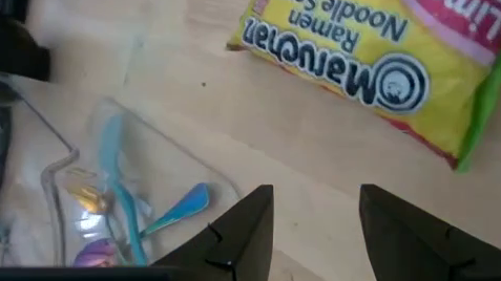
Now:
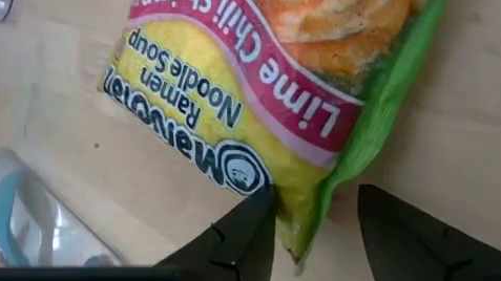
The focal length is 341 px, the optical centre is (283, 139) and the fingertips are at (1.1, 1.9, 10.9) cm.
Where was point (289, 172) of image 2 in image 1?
[453, 75]
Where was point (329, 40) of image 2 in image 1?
out of view
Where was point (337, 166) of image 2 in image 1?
[496, 68]
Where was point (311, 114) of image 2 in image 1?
[480, 18]
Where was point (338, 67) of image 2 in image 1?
out of view
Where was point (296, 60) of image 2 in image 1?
out of view
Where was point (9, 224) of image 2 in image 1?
[117, 155]
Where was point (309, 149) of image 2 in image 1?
[476, 50]
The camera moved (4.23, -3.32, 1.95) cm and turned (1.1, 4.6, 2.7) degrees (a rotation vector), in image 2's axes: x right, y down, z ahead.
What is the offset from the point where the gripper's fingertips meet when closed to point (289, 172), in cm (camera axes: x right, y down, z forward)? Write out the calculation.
Match in image 1: (453, 75)
Lens distortion: small
With the camera's turn undone = (453, 75) rotated by (-1.1, -4.6, -2.7) degrees = (417, 77)
Parallax in x = 417 - 289 = 128 px
Pixels from centre = 417 - 283 = 134 px
Depth = (focal length * move right - pixels from centre * move ahead) / parallax = (341 * 4.23 - 134 * 1.95) / 128 = (1442.43 - 261.3) / 128 = 1181.13 / 128 = 9.2 cm
Right of the camera = (x - centre x) * depth / focal length = (289 - 283) * 9.2 / 341 = 0.2 cm
Down from the camera = (y - centre y) * depth / focal length = (172 - 139) * 9.2 / 341 = 0.9 cm
Offset = (right, down, depth) - fingertips = (0.2, 0.9, 9.2) - (1.1, 1.9, 10.9) = (-0.9, -1.0, -1.7) cm
Between the fingers? maybe
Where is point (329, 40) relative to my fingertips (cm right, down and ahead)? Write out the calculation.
Match in image 1: out of view, so can't triangulate
Estimated depth: about 9.0 cm
Right of the camera = (x - centre x) * depth / focal length = (329 - 283) * 9.0 / 341 = 1.2 cm
Down from the camera = (y - centre y) * depth / focal length = (40 - 139) * 9.0 / 341 = -2.6 cm
Offset = (right, down, depth) - fingertips = (1.2, -2.6, 9.0) - (1.1, 1.9, 10.9) = (0.1, -4.5, -1.9) cm
Between the fingers? no
